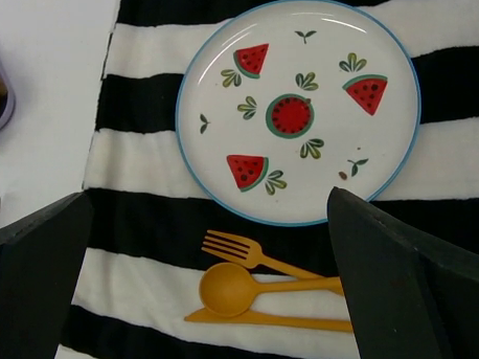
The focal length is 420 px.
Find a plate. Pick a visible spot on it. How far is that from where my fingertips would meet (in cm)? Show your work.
Where the fingertips would meet: pixel (208, 202), depth ≈ 14.9 cm
Plate: pixel (298, 104), depth ≈ 35.9 cm
Ahead = object depth - fingertip depth = 35.9 - 14.9 = 21.0 cm
Right of the fingertips ≈ 7.1 cm
Down from the fingertips ≈ -5.8 cm
Straight-line distance = √(ahead² + right² + down²) = √(21.0² + 7.1² + (-5.8)²) = 22.9 cm
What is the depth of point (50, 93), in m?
0.451
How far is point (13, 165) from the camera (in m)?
0.437
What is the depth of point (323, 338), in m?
0.303
